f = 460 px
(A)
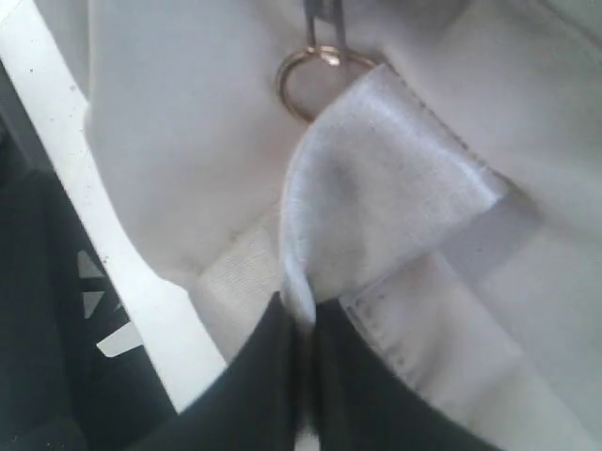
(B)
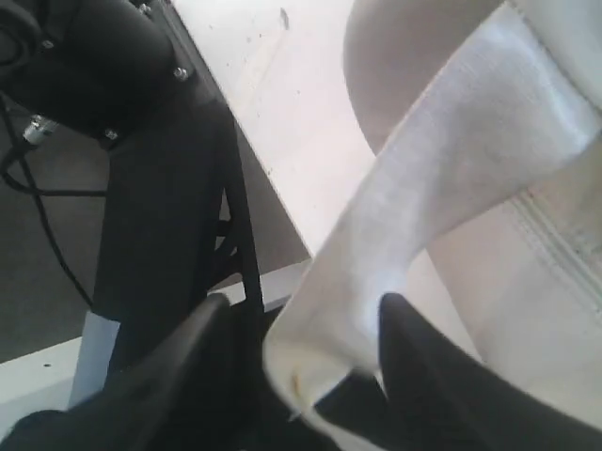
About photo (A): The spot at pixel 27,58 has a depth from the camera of 31 cm.
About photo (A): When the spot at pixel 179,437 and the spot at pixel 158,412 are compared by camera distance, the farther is the spot at pixel 158,412.
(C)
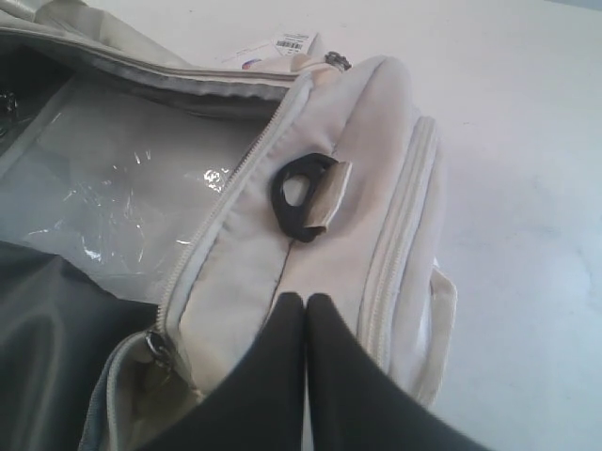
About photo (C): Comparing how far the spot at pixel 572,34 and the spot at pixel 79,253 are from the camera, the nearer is the spot at pixel 79,253.
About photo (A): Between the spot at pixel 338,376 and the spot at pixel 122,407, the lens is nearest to the spot at pixel 338,376.
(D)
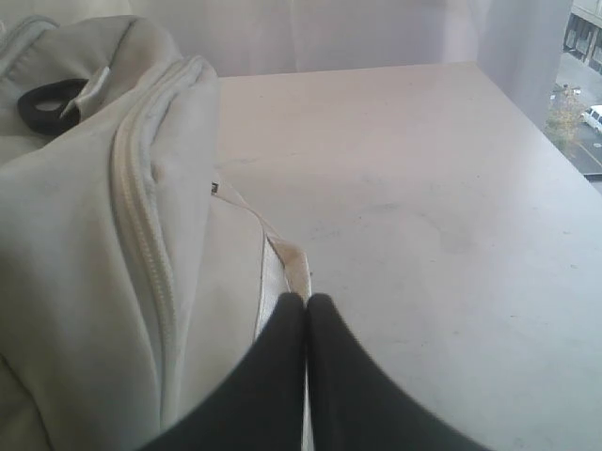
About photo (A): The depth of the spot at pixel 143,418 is 42 cm.
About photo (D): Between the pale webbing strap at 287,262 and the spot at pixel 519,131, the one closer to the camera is the pale webbing strap at 287,262.
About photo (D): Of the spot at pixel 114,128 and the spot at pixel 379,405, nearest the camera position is the spot at pixel 379,405.
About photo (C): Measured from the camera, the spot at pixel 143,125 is 42 cm away.
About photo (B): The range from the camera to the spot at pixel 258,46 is 36 cm.
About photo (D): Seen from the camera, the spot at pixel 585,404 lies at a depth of 26 cm.
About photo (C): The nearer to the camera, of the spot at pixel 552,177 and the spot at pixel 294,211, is the spot at pixel 294,211.
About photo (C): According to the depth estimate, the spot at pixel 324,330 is 9 cm from the camera.
